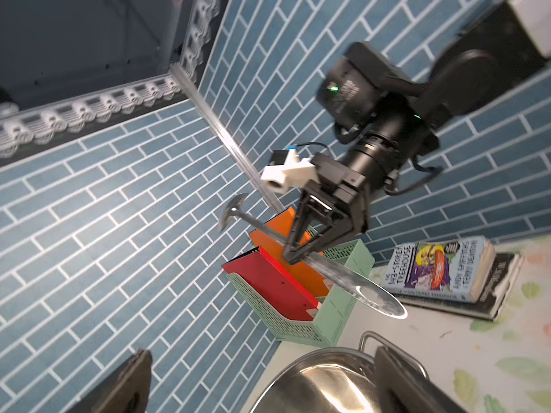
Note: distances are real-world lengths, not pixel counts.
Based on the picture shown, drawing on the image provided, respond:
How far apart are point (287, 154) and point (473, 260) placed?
0.44 m

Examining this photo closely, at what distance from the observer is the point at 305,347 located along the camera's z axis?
64.5 cm

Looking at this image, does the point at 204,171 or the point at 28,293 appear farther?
the point at 204,171

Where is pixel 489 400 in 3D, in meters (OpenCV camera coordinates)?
(0.300, 0.254, 0.326)

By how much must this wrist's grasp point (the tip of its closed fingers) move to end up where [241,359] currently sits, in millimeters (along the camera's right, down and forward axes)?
(-99, 385, 591)

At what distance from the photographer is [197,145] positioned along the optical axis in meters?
0.84

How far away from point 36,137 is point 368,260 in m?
0.99

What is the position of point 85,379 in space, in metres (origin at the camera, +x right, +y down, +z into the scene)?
(-0.428, 0.362, 0.473)

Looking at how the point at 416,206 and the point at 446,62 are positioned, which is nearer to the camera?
the point at 446,62

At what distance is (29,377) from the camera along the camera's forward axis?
418 mm

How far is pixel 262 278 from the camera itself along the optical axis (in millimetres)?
622

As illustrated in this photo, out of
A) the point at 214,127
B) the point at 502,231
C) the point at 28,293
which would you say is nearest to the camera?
the point at 28,293

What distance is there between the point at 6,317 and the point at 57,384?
0.17 meters

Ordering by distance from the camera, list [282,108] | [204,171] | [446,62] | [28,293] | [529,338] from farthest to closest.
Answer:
[204,171], [282,108], [28,293], [529,338], [446,62]

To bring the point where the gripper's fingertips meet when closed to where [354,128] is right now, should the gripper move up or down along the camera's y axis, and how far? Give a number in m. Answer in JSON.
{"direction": "up", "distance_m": 0.144}

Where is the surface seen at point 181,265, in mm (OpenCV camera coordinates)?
(-283, 168, 670)

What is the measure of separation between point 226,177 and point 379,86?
27.32 inches

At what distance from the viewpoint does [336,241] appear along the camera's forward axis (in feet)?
0.78

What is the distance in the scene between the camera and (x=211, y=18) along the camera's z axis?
2.356ft

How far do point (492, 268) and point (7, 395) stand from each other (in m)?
0.97

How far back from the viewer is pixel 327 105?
0.27 metres

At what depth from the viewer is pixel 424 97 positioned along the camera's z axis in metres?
0.23

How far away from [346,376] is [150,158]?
74.1cm

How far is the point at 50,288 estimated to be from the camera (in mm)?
483

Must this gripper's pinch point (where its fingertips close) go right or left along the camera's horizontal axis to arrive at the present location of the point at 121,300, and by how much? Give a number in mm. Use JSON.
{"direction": "left", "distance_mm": 388}

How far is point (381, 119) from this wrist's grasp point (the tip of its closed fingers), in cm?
25.1

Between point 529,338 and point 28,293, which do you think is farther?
point 28,293
